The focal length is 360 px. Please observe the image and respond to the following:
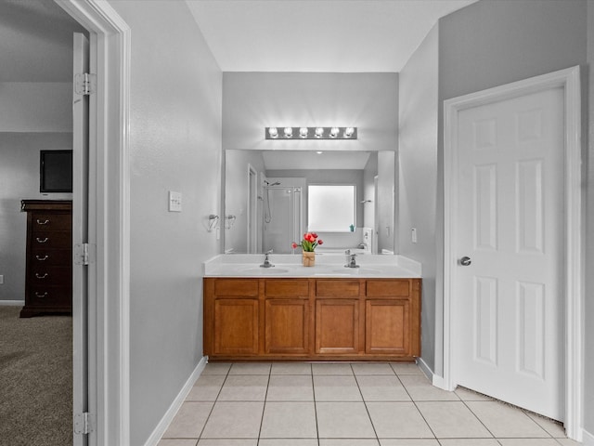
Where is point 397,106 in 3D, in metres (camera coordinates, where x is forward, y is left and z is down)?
(3.45, -0.97, -1.13)

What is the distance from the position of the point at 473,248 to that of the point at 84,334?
7.60 ft

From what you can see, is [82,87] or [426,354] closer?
[82,87]

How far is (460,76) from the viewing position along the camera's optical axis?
7.98ft

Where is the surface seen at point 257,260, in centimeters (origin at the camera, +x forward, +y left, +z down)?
(348, 38, 37)

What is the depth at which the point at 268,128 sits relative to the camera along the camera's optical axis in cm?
346

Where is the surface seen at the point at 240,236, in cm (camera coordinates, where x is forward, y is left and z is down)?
(347, 55, 13)

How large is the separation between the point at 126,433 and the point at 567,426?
7.57ft

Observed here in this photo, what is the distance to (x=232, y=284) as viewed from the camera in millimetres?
2912

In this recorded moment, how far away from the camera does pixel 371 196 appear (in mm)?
3506

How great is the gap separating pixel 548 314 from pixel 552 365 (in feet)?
0.99

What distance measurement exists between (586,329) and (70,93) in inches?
207

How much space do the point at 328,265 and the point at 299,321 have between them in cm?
70

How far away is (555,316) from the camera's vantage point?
210cm

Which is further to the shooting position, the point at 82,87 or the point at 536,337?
the point at 536,337

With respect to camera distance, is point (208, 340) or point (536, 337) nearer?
point (536, 337)

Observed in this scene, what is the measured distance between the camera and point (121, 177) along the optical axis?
60.0 inches

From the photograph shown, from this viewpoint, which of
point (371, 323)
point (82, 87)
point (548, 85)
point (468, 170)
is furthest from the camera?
point (371, 323)

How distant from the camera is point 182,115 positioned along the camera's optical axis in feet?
7.50

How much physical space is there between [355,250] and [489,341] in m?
1.44

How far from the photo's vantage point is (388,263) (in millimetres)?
3451

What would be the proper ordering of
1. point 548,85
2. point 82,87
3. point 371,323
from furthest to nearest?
point 371,323 → point 548,85 → point 82,87

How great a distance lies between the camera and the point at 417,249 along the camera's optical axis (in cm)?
295
